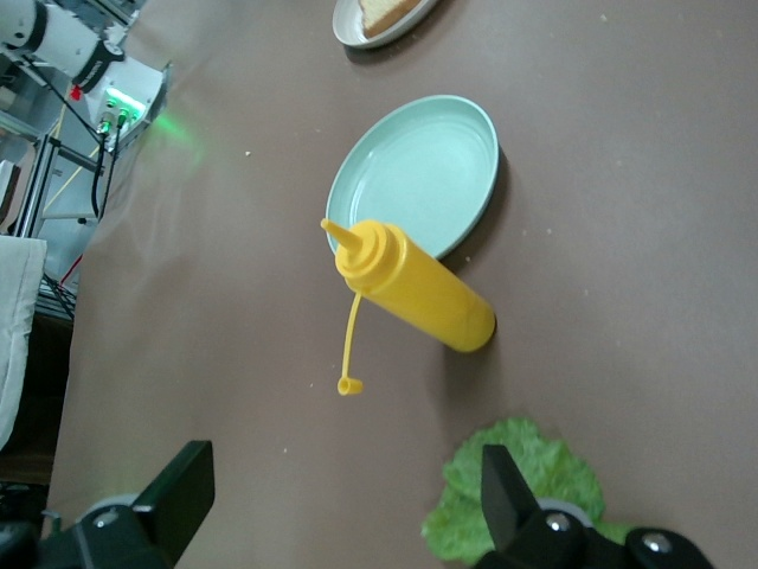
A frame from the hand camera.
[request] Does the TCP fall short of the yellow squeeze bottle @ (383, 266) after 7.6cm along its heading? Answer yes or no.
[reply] Yes
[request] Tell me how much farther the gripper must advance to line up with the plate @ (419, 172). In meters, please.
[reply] Around 0.323m forward.
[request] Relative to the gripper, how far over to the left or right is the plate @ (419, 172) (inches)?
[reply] About 2.1in to the right.
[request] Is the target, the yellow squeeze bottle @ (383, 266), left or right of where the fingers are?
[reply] Pretty sure it's right.
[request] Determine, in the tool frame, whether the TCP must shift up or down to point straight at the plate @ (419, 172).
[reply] Move the gripper up.
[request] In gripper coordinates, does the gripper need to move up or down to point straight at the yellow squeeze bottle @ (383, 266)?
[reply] Move up.
